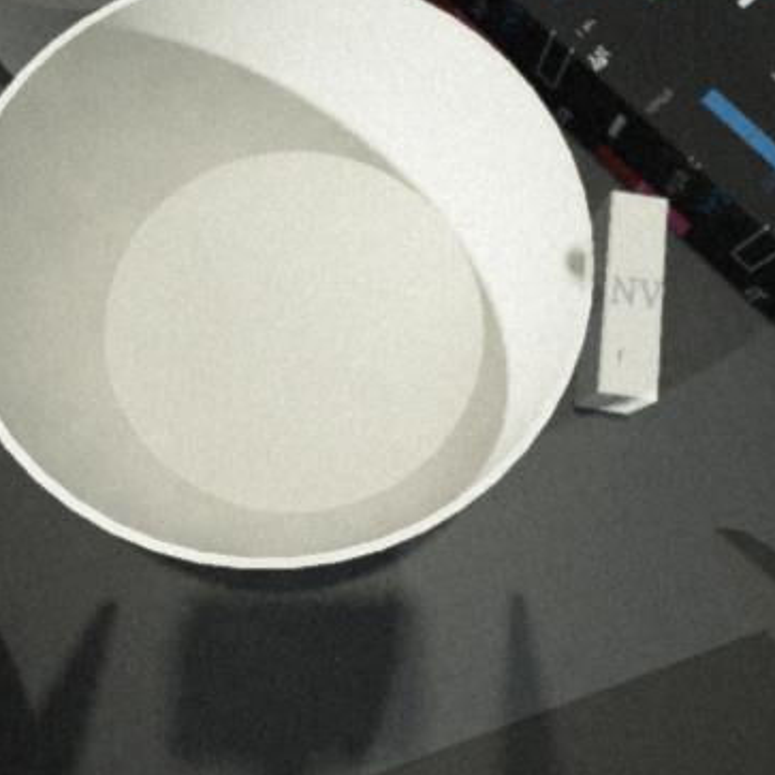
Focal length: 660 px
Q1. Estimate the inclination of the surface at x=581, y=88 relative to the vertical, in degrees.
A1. 0

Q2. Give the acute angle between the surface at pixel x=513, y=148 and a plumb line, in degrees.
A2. 5

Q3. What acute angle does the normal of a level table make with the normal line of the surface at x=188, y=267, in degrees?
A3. 0

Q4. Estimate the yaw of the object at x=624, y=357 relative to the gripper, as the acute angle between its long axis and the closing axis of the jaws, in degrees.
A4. 81

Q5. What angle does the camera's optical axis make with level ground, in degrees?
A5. 77

